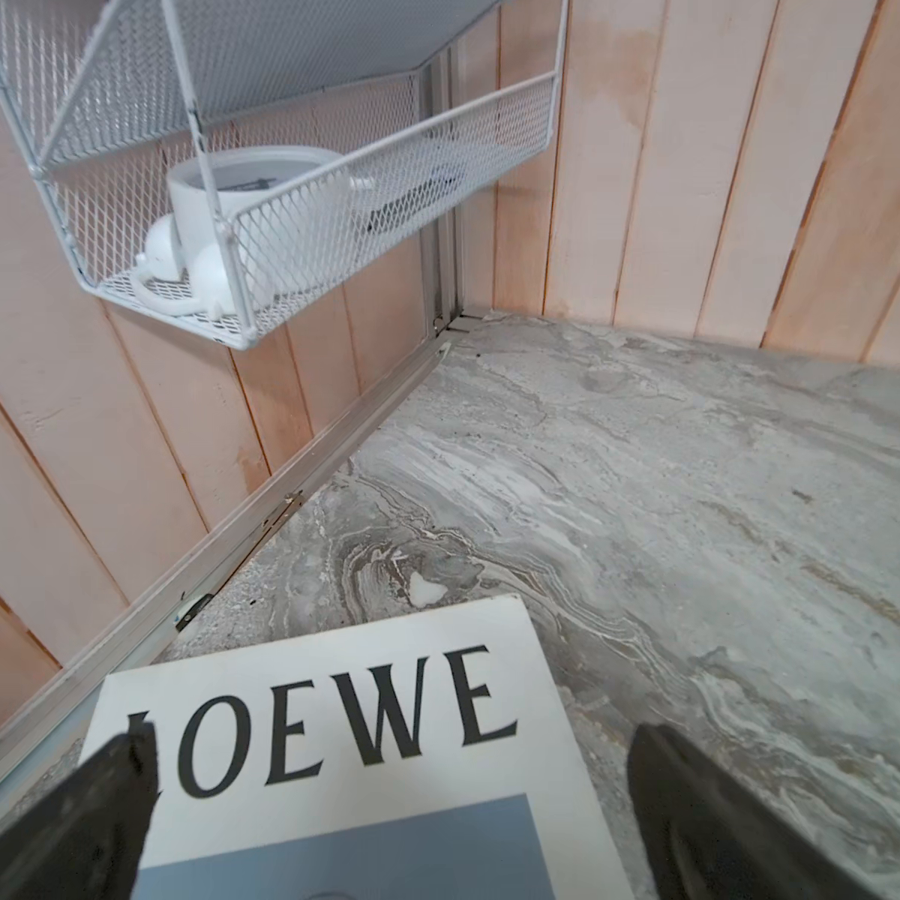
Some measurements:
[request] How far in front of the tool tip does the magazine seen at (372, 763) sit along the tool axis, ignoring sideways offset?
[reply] 61 mm
